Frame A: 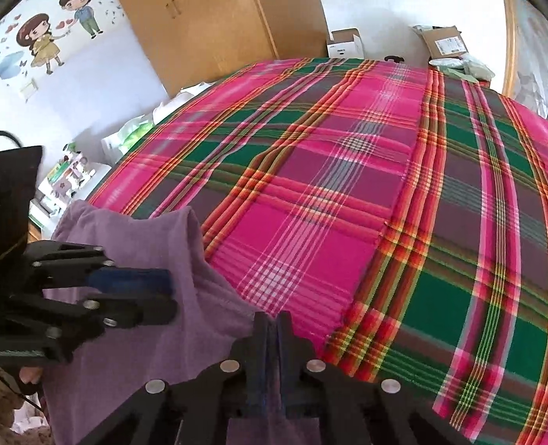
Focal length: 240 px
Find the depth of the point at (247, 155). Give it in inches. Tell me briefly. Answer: 9.3 inches or so.
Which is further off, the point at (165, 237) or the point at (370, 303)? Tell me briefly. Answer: My answer is the point at (165, 237).
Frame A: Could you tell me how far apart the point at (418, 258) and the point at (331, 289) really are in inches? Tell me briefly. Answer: Close to 2.3 inches.
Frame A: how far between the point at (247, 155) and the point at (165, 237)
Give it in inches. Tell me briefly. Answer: roughly 4.7 inches
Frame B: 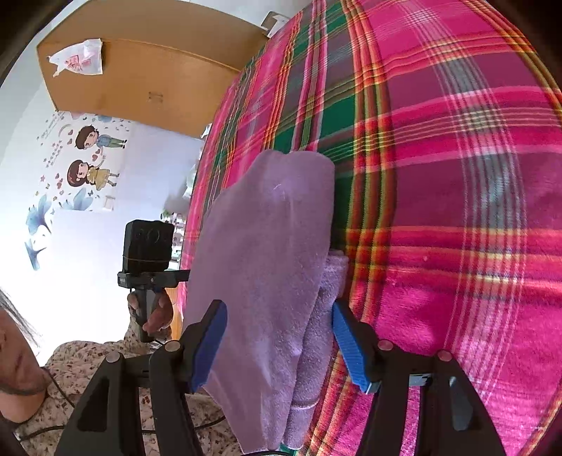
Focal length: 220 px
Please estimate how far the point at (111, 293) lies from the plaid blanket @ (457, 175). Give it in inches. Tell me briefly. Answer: ~69.1 inches
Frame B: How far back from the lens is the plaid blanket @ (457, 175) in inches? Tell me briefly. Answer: That's 2.7 inches.
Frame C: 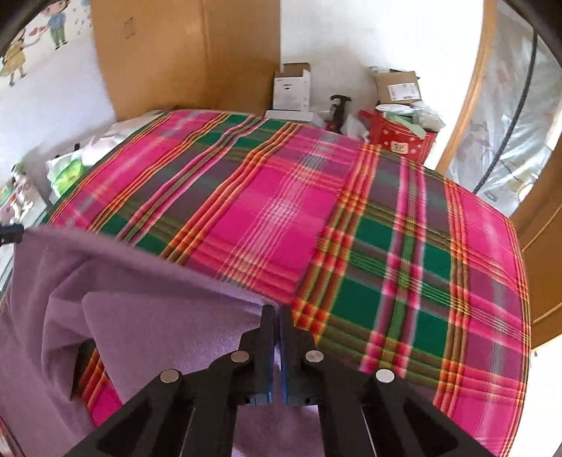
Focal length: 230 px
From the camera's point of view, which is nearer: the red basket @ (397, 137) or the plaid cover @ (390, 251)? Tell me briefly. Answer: I'd say the plaid cover.
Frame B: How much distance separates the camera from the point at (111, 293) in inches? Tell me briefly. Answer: Estimated at 46.8 inches.
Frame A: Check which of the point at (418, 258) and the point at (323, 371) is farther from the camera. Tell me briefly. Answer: The point at (418, 258), by depth.
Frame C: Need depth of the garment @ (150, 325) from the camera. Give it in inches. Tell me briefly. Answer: Maybe 5.5 inches.
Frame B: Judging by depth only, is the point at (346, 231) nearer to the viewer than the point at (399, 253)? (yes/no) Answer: no
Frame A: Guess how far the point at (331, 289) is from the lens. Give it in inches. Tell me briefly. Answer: Somewhere near 5.1 inches.
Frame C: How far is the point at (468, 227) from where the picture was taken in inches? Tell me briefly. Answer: Maybe 8.8 inches.
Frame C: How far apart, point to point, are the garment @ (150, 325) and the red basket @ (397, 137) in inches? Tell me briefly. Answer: Straight line: 38.4 inches.
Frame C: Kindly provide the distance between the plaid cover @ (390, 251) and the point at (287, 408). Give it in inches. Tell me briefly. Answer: I'd say 6.5 inches.
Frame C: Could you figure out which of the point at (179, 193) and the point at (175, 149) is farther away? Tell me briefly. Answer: That's the point at (175, 149).
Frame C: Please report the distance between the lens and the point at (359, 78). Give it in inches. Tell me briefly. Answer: Approximately 35.5 inches.
